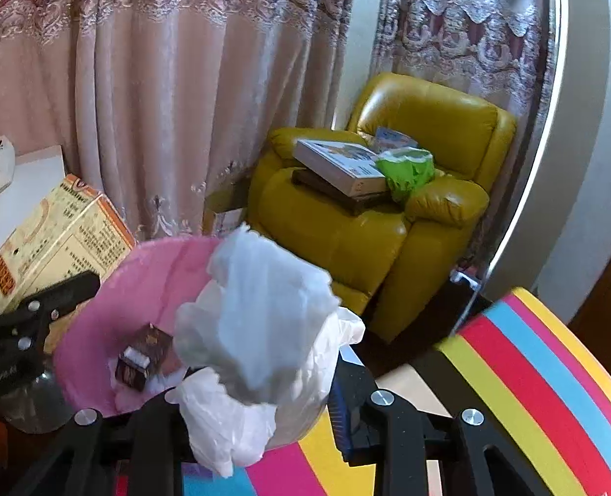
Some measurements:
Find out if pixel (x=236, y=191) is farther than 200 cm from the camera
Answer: No
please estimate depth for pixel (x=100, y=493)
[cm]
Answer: 3.9 cm
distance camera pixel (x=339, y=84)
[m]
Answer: 1.423 m
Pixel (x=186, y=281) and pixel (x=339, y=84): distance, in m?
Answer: 1.440 m
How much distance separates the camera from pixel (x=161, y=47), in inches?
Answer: 28.3 in
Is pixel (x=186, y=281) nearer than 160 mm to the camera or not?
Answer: No
